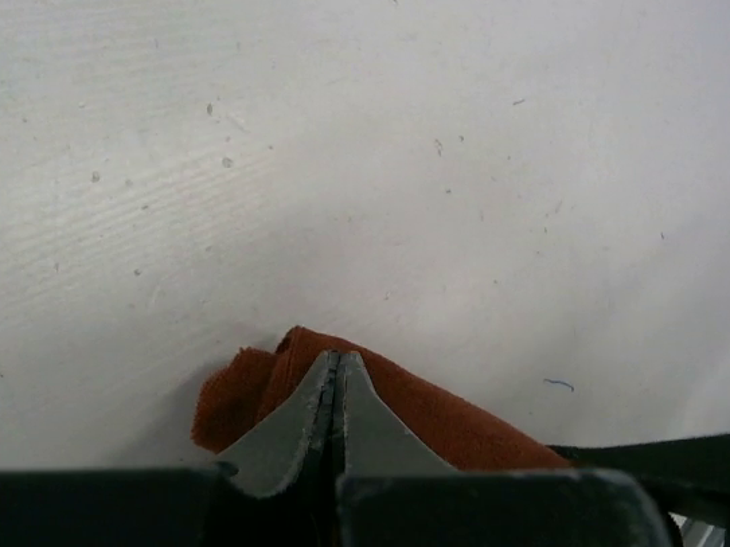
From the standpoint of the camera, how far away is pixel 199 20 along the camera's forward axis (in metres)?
0.178

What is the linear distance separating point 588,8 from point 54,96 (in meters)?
0.286

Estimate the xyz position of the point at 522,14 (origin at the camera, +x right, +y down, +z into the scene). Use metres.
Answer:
(0.082, -0.135, 0.269)

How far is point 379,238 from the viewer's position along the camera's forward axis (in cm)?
21.1

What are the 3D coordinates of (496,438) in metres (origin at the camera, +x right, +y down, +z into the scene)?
(0.042, 0.053, 0.166)

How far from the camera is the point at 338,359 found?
0.135m

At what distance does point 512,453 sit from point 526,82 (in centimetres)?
18.9

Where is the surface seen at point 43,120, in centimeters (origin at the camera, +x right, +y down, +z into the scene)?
(-9.3, -4.4, 15.1)

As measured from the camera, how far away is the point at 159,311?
165 mm

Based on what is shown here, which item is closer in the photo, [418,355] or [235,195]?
[235,195]

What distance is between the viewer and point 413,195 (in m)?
0.222

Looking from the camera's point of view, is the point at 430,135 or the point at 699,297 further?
the point at 699,297

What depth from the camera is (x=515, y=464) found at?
0.538 ft

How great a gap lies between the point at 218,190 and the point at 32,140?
0.179 feet

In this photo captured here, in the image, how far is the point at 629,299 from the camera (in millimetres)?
302

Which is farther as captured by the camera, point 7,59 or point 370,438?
point 7,59

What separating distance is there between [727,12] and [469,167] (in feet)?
1.074

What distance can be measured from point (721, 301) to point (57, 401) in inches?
15.76

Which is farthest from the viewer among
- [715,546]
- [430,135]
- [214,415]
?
[715,546]

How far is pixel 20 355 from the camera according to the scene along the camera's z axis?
14.4 centimetres

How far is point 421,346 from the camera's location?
21.9 centimetres

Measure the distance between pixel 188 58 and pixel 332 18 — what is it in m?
0.063

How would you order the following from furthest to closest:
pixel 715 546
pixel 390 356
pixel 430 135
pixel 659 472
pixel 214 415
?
pixel 715 546, pixel 430 135, pixel 390 356, pixel 214 415, pixel 659 472
